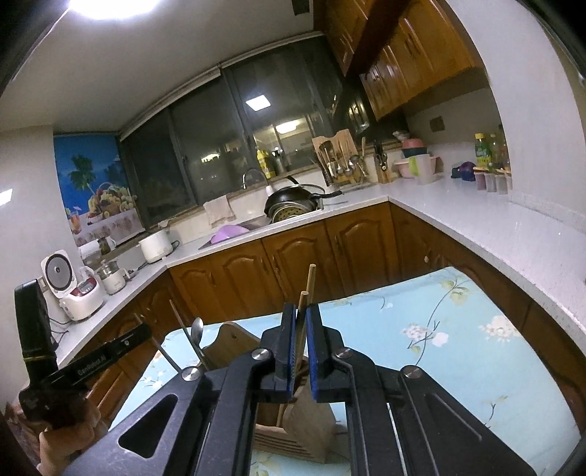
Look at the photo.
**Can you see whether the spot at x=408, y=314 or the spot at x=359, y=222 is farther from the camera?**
The spot at x=359, y=222 is farther.

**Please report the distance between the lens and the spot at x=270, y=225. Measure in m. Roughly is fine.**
Somewhere near 1.2 m.

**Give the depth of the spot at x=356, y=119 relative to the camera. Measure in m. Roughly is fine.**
Roughly 1.5 m from the viewpoint.

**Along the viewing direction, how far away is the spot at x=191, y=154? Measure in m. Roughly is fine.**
Looks like 1.7 m.

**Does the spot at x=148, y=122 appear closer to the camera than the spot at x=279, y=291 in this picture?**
No.

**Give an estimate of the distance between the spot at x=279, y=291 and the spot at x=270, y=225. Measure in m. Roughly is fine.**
0.4 m

